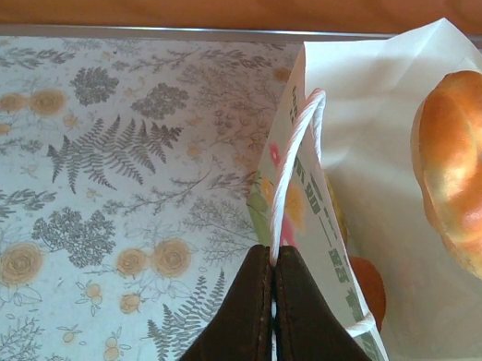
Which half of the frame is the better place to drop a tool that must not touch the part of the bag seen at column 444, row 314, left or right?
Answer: left
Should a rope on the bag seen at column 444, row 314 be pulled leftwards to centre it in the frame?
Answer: yes
